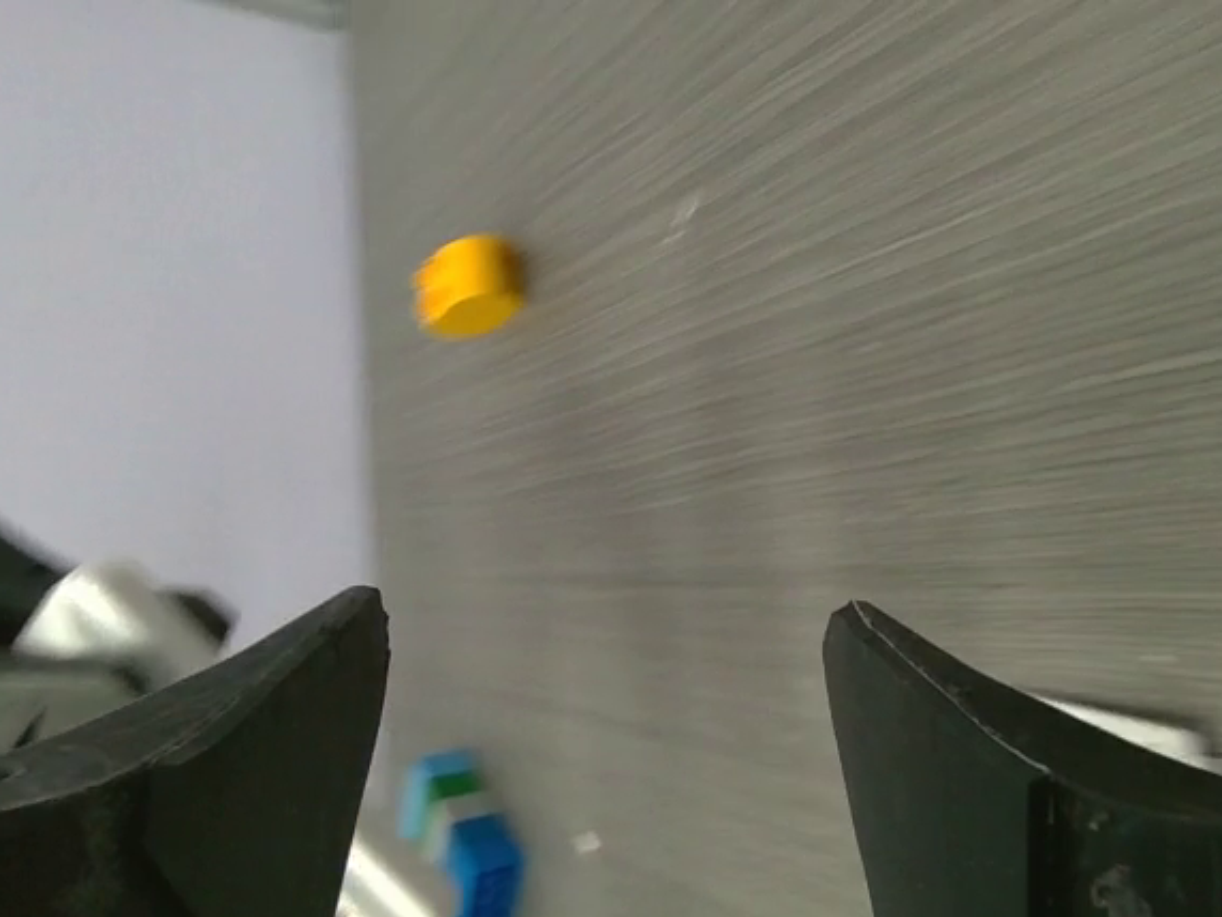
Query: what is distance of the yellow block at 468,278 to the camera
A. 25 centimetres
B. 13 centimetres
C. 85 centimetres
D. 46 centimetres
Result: D. 46 centimetres
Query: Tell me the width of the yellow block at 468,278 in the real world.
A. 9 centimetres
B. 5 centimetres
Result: B. 5 centimetres
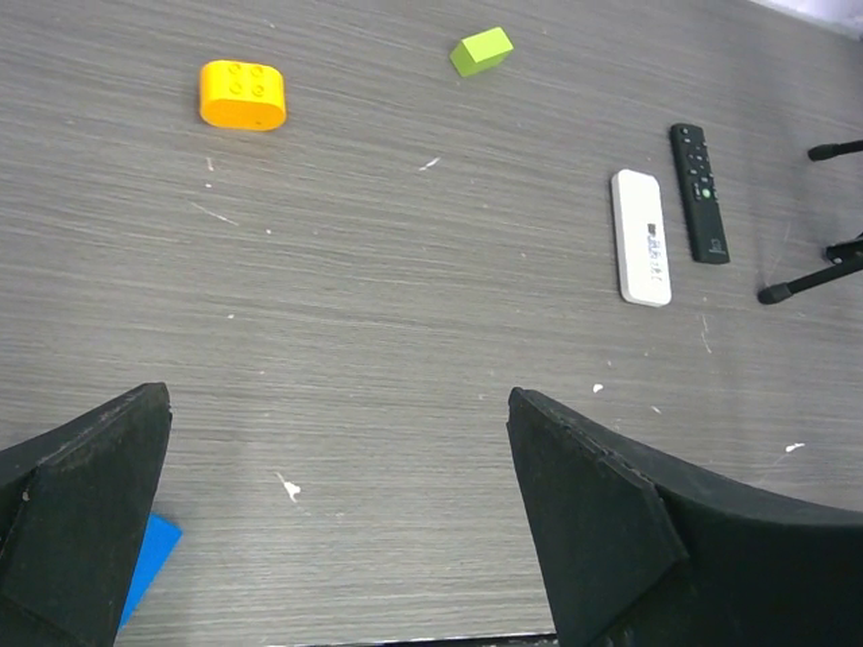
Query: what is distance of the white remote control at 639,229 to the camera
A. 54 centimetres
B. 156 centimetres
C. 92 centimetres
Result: A. 54 centimetres
